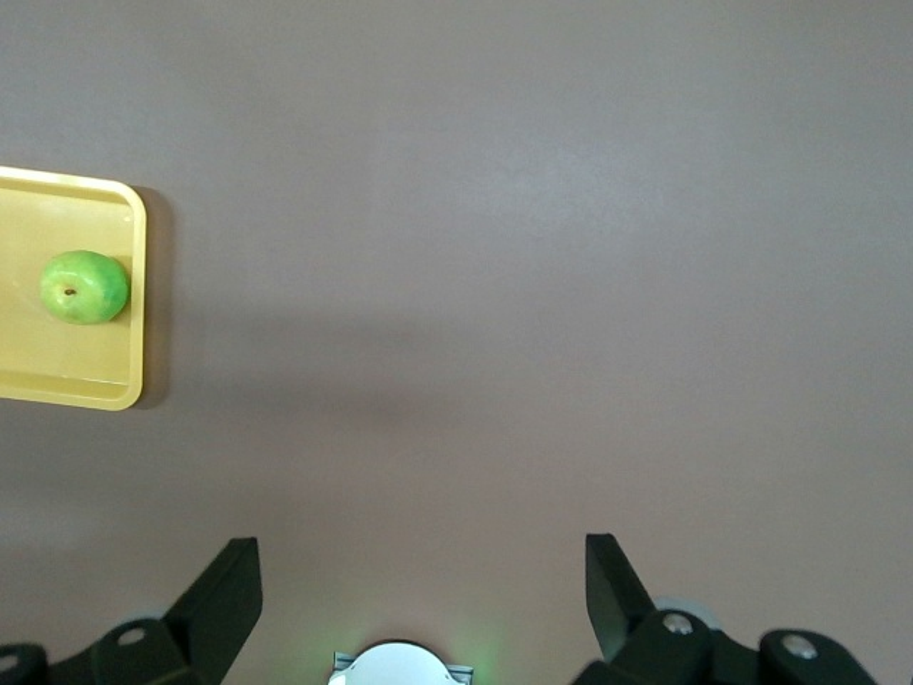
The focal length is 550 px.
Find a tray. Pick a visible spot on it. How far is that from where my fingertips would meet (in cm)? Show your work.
Where the fingertips would meet: at (423, 545), depth ≈ 16.4 cm
Tray: at (59, 363), depth ≈ 66.5 cm
Ahead = object depth - fingertip depth = 66.5 - 16.4 = 50.1 cm
Right of the fingertips ≈ -47.6 cm
Down from the fingertips ≈ -3.7 cm
Total distance = √(ahead² + right² + down²) = √(50.1² + (-47.6)² + (-3.7)²) = 69.2 cm
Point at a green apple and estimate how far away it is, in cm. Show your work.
Pixel: (83, 284)
Edges: (84, 250), (84, 323)
Size in the image = 323 - 250 = 73 px
Real size ≈ 7.9 cm
Distance = focal length · real size / size in the image = 550 · 7.9 / 73 = 59.5 cm
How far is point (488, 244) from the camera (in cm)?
63.5
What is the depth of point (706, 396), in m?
0.664
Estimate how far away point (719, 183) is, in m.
0.617
